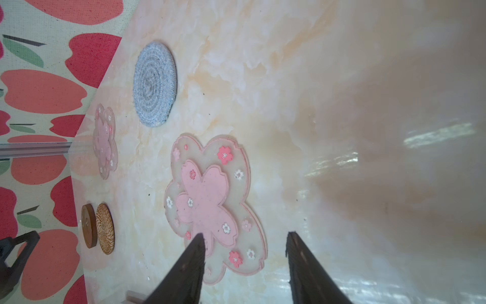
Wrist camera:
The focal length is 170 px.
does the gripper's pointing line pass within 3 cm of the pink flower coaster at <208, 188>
no
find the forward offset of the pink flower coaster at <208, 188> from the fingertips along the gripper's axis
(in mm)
approx. 80 mm
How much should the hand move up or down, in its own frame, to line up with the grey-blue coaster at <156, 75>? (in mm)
up 64 mm
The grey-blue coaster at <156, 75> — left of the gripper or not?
yes
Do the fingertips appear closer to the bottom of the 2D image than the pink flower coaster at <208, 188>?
yes
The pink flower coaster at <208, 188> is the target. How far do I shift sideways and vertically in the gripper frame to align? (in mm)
left 37 mm, down 31 mm
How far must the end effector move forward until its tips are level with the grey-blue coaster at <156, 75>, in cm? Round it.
approx. 17 cm
